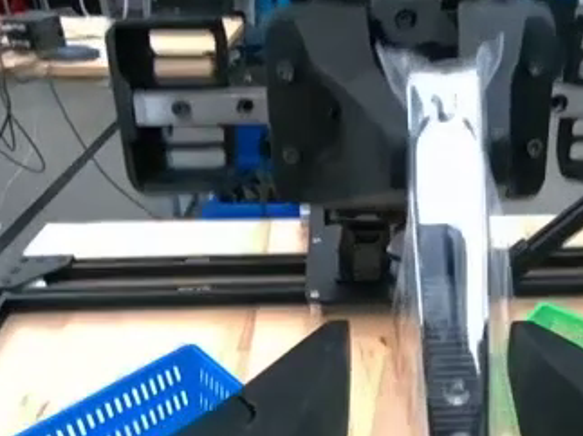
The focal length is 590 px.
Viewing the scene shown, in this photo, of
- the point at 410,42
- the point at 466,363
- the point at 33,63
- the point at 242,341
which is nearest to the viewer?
the point at 466,363

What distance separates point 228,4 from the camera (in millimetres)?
2856

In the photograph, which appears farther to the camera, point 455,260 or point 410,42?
point 410,42

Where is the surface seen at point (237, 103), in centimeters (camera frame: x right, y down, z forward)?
(-1.6, -3.5, 18.9)

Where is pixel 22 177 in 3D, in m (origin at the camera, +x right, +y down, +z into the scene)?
(-1.272, -0.188, 3.035)

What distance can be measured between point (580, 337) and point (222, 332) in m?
0.335

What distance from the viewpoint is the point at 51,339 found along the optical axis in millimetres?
592

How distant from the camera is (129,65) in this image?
0.189 metres

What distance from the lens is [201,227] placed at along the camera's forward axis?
0.755 m

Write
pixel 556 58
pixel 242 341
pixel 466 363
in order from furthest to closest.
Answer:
pixel 242 341 > pixel 556 58 > pixel 466 363

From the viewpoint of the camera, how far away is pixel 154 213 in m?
2.619

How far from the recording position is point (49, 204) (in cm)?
277.1

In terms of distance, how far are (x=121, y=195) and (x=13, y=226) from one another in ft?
1.487

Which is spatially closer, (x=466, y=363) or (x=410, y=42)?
(x=466, y=363)

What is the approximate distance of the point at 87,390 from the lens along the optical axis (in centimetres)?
52.5

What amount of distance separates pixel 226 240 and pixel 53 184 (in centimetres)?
244.7

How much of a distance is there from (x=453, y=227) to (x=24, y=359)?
0.549 meters

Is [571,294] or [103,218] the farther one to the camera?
[103,218]

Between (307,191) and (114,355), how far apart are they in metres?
0.441

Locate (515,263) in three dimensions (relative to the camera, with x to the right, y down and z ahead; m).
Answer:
(0.231, 0.047, 0.577)

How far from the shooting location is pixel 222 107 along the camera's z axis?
190 mm

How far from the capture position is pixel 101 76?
5.872 ft

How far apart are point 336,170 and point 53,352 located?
1.594 feet
